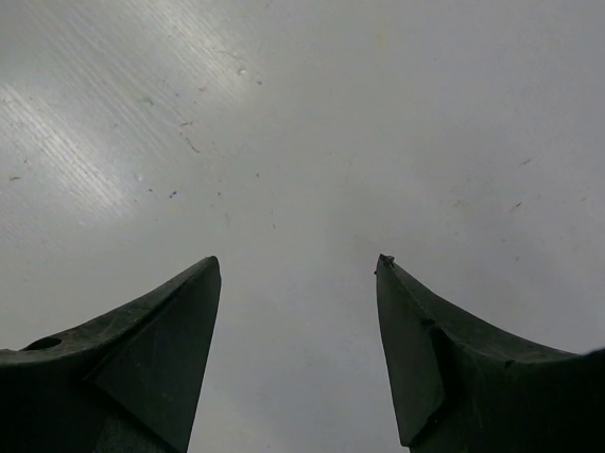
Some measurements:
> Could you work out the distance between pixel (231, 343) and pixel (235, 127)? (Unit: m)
0.163 m
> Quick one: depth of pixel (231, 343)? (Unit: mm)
324 mm
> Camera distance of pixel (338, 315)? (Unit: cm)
33.0 cm
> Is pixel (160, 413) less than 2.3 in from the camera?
nope
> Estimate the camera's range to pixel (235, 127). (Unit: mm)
305 mm
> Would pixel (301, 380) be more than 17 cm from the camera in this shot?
yep
